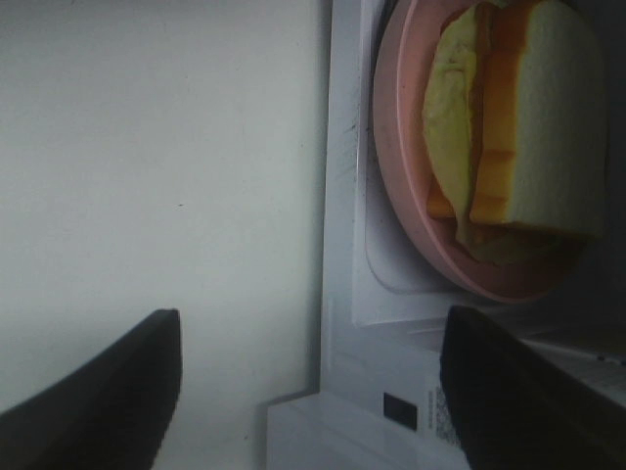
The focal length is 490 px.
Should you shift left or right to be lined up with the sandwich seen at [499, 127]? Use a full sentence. The lateral correction needed for the sandwich seen at [499, 127] is to the right.
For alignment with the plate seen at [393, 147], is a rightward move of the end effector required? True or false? true
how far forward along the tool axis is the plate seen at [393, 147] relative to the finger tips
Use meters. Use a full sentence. The remaining forward travel before the fingers are even with the plate seen at [393, 147] is 0.12 m.
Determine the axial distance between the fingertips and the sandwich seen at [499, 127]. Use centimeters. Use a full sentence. Moving straight along its axis, the tool tip reaches the level of the sandwich seen at [499, 127] after 16 cm.
